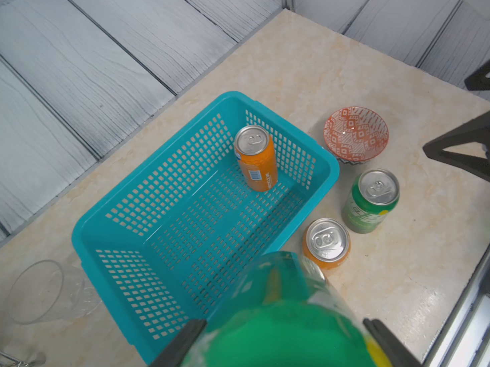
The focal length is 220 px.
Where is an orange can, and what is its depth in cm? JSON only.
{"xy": [253, 140], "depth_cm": 34.6}
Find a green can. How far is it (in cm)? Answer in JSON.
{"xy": [373, 198], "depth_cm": 30.0}
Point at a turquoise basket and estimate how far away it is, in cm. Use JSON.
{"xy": [168, 238], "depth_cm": 41.9}
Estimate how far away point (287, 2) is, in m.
0.636
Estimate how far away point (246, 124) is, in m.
0.435
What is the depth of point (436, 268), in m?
0.363
